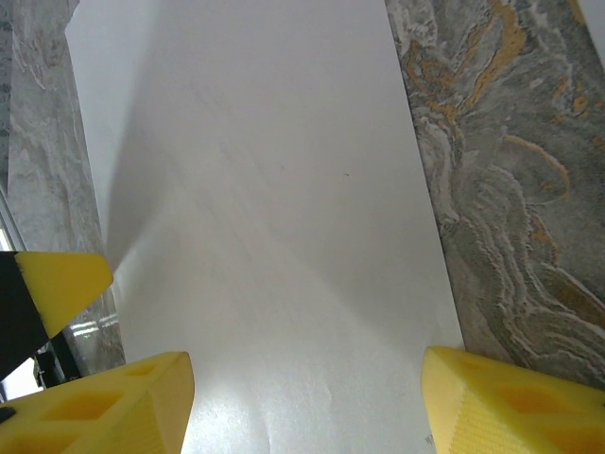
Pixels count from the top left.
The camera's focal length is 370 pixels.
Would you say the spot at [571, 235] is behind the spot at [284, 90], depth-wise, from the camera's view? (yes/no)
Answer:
no
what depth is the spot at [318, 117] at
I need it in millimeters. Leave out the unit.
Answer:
111
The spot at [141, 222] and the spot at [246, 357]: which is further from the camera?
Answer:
spot at [141, 222]
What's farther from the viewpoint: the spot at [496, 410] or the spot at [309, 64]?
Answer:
spot at [309, 64]
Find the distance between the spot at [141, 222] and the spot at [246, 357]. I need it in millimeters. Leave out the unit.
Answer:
97
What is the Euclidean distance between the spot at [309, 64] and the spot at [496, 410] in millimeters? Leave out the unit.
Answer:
99
